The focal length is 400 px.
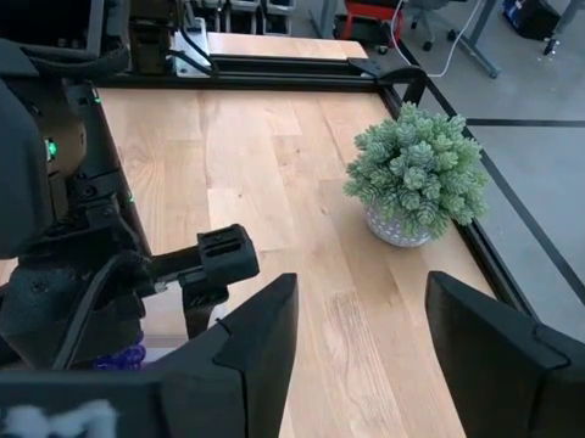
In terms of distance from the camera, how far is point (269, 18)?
208.7cm

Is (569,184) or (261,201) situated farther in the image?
(569,184)

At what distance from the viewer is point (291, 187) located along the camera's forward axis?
49.5cm

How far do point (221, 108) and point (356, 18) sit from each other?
89.07 inches

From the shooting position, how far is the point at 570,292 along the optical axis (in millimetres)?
1484

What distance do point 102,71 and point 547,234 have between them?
194.6cm

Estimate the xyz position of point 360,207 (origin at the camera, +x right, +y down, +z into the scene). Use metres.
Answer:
(0.085, -0.014, 0.488)

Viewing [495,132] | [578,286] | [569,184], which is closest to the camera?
[578,286]

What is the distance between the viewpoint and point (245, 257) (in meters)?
0.241

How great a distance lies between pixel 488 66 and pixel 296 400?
294.2cm

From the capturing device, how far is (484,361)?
0.233ft

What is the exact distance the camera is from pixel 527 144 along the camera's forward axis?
213.1cm

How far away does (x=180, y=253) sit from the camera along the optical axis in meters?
0.256

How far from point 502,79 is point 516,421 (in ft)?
10.161

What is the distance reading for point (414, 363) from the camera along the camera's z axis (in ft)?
1.190

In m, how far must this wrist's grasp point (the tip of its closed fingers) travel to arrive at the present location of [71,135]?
0.137

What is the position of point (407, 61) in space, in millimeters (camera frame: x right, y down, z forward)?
(758, -1037, 2539)

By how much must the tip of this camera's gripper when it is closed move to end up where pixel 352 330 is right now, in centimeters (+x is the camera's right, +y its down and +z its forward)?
(4.0, 8.9, 27.0)

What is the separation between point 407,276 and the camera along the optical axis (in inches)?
16.82

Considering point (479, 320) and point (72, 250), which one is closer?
point (479, 320)

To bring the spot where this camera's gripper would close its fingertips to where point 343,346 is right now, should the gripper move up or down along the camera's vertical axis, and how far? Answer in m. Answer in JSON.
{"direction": "down", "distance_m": 0.100}

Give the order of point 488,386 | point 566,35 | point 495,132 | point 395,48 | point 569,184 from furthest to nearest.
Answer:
point 566,35 > point 395,48 > point 495,132 > point 569,184 > point 488,386

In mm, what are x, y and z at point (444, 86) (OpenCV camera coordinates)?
(963, -839, 2431)

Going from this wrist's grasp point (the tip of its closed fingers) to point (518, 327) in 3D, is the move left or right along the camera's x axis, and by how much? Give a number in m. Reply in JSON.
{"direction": "right", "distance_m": 0.022}

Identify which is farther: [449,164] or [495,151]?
[495,151]

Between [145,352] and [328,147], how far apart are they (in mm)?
358

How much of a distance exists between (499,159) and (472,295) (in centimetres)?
221.0
